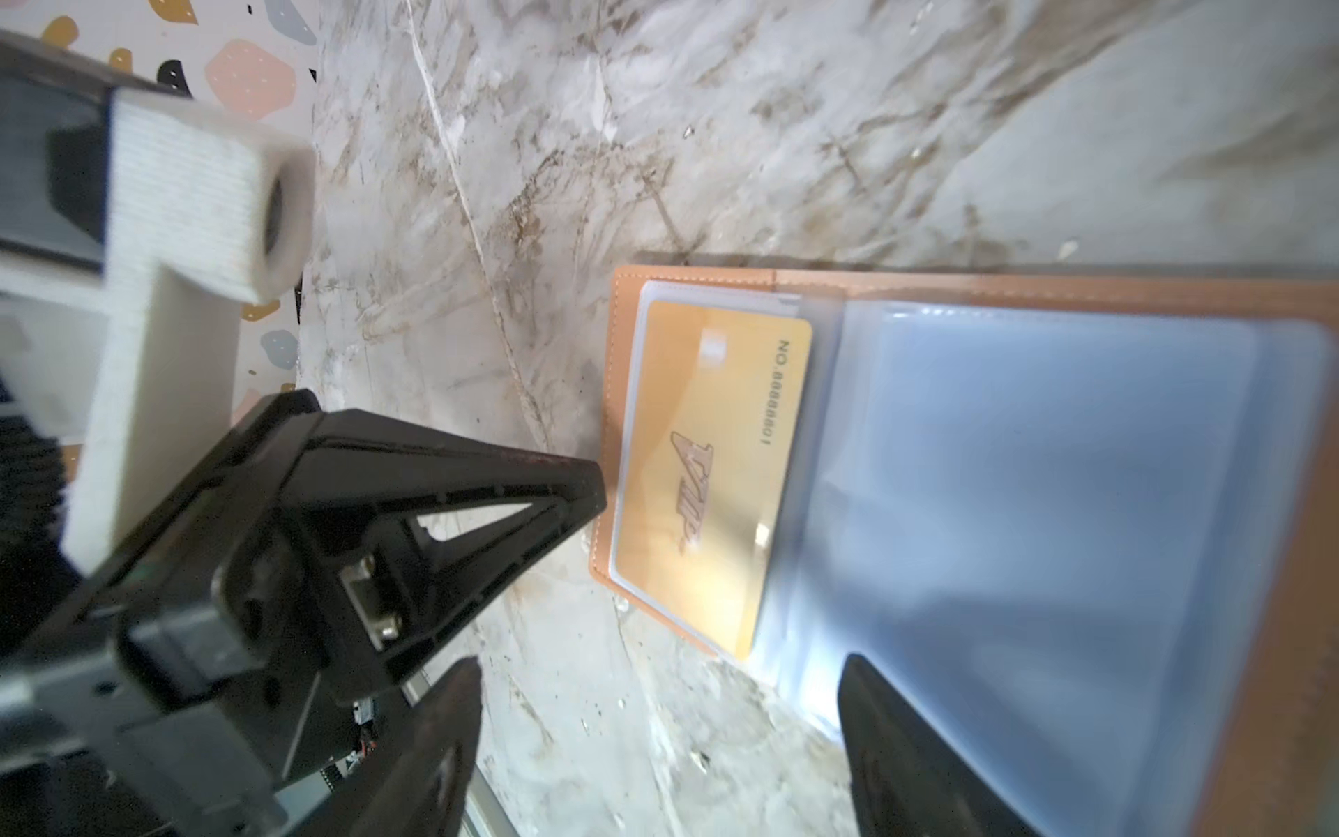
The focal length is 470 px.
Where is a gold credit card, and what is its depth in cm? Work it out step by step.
Position in the image: (722, 361)
Edges: (688, 626), (730, 310)
Size in the image = √((730 − 688)² + (626 − 310)²) = 319 px
True size ≈ 8.7 cm
Distance = focal length × true size ÷ size in the image = 470 × 8.7 ÷ 319 = 12.8 cm
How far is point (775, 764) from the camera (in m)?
0.13
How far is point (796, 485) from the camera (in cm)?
12.2
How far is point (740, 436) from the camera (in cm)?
12.7
